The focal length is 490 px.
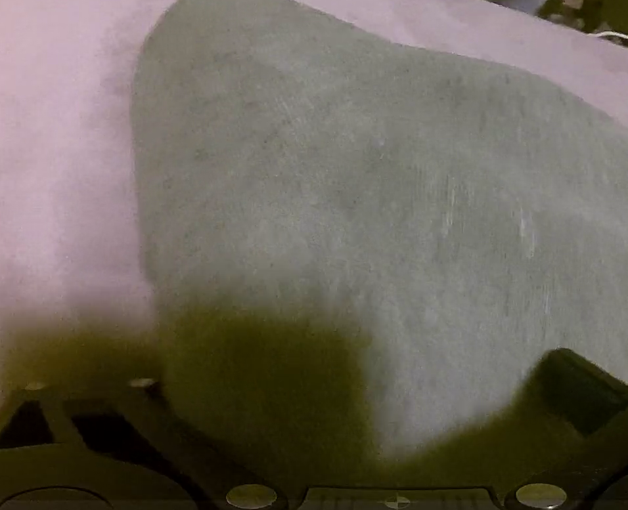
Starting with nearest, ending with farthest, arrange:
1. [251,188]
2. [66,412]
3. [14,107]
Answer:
[66,412] < [251,188] < [14,107]

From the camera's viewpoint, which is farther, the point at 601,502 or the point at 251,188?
the point at 251,188

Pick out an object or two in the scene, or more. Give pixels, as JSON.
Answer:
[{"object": "soft grey folded pants", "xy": [427, 209]}]

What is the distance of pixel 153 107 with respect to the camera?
17.5 cm

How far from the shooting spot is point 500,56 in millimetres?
334

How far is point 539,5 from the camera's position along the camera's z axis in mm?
981

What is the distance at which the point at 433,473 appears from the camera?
12.3cm

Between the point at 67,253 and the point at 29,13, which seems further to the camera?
the point at 29,13

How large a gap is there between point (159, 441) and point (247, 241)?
74 mm

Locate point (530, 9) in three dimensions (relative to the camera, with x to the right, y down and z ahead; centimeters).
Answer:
(51.9, -61.5, 101.7)

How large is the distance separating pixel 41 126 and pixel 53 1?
101 millimetres

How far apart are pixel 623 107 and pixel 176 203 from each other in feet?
1.39

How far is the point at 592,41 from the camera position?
46.5cm

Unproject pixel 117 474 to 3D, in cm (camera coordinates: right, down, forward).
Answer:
(-3.2, 3.3, 6.6)

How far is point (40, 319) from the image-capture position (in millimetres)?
145

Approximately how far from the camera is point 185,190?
6.06 inches

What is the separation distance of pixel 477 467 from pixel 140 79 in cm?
19.0

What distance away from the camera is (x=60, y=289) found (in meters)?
0.15
